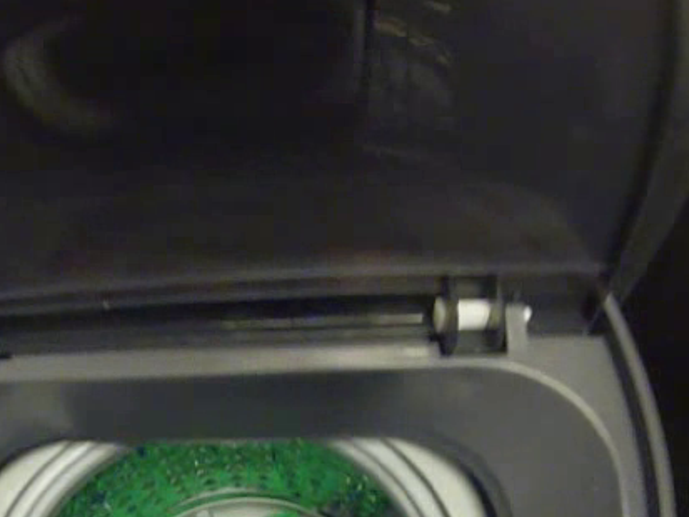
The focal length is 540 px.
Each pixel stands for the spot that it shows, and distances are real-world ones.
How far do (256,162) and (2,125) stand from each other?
3.66 inches

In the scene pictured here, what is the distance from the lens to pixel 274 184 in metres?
0.195

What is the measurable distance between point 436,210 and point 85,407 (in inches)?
6.69

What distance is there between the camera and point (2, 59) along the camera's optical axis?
0.143 m

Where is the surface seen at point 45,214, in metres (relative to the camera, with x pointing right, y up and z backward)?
(-0.114, 0.024, -0.187)

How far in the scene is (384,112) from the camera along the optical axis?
0.182 m

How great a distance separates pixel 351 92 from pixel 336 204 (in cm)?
5.0

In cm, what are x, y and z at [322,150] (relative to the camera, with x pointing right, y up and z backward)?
(-0.6, 4.4, -18.9)

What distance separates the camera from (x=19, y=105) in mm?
156

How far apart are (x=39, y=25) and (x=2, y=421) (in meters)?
0.188

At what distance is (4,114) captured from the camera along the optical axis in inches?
6.18

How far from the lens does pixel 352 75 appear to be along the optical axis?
0.171m

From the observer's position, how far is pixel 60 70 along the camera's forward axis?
0.152 meters

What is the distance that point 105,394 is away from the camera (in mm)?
190
